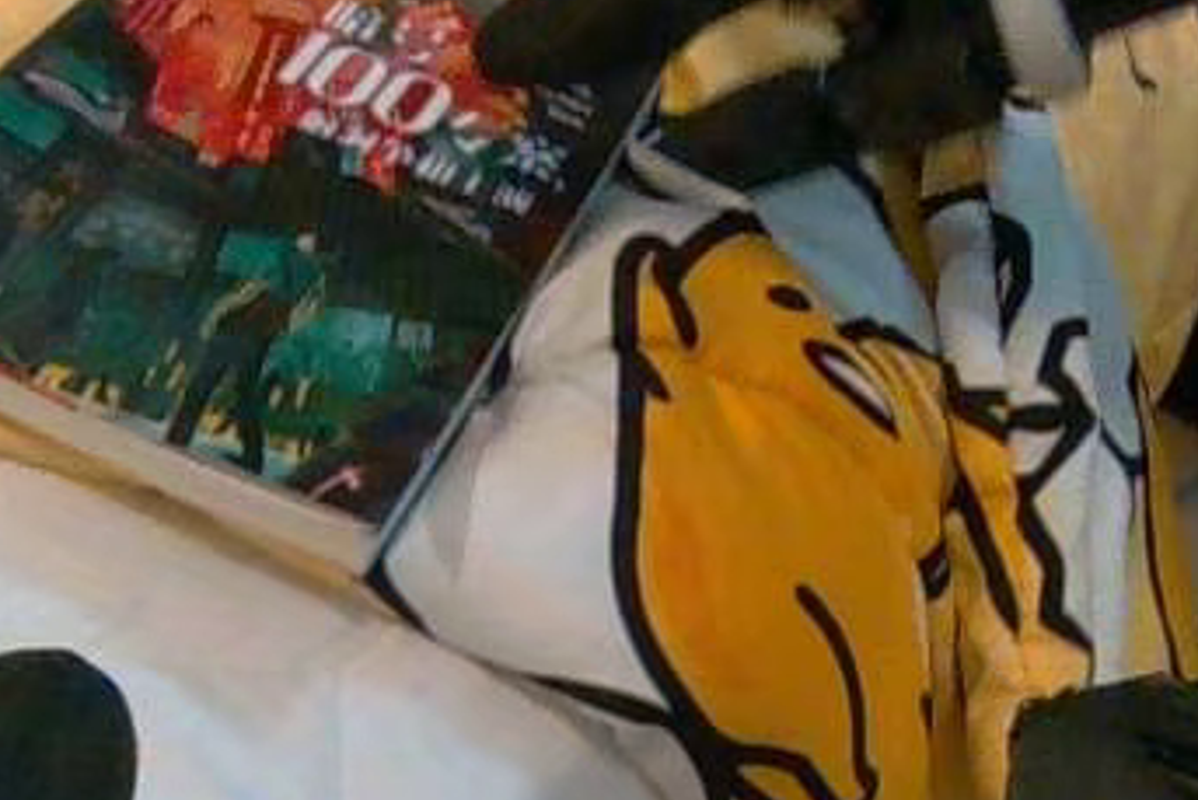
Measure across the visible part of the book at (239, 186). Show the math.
Physical span ≈ 12.7 cm
Endpoints: (17, 53), (493, 339)
Apparent span = √((493 - 17)² + (339 - 53)²) = 555 px
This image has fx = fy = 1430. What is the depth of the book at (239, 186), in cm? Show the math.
Distance from the camera = focal length · physical span / apparent span = 1430 · 12.7 / 555 = 32.7 cm
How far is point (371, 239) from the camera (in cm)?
31.2
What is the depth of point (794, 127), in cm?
33.7
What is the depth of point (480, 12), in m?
0.363
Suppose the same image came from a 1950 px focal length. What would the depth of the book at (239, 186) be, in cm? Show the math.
Distance from the camera = focal length · physical span / apparent span = 1950 · 12.7 / 555 = 44.6 cm
